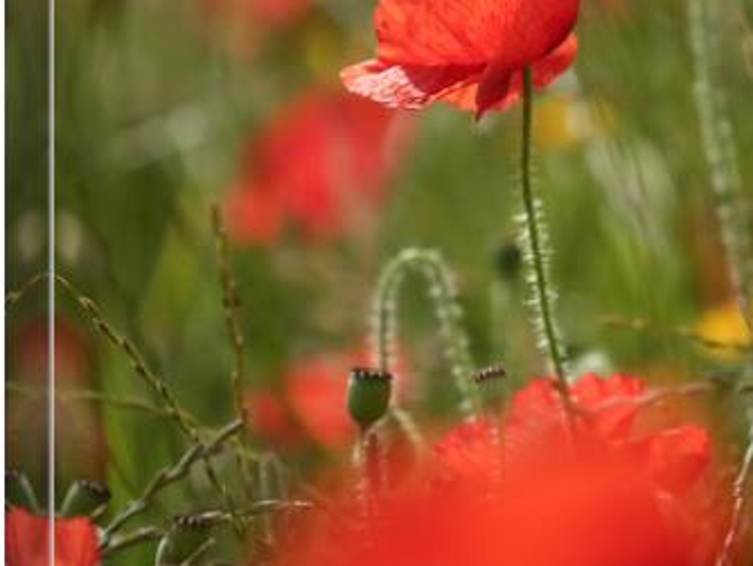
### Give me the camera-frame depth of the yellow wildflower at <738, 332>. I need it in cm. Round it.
131 cm

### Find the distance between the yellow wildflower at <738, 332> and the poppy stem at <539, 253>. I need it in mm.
263 mm

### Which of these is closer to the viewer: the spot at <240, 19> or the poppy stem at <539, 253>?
The poppy stem at <539, 253>

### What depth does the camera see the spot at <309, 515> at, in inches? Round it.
43 in

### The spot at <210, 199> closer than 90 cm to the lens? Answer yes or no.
No

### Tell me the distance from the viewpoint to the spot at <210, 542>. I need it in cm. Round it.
111 cm

